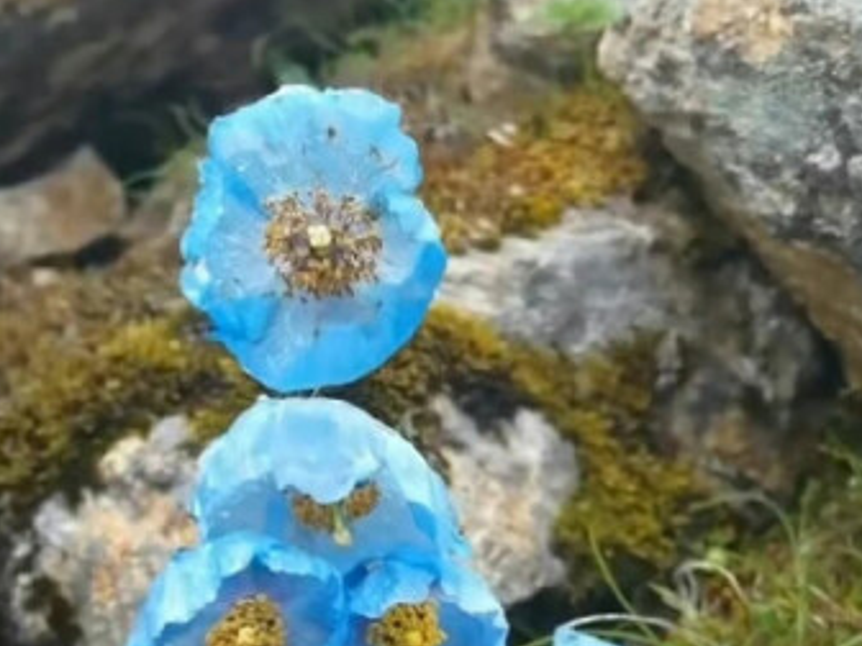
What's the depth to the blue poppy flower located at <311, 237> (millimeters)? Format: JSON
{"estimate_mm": 777}
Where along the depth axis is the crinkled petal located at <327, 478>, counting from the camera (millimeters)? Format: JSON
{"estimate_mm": 758}
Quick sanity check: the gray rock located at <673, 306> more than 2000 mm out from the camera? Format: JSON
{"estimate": false}
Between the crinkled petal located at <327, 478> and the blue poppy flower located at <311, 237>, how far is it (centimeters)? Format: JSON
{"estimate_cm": 6.1}
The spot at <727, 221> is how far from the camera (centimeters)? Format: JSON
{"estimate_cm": 97.5}
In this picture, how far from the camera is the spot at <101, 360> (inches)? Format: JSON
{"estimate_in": 38.1}
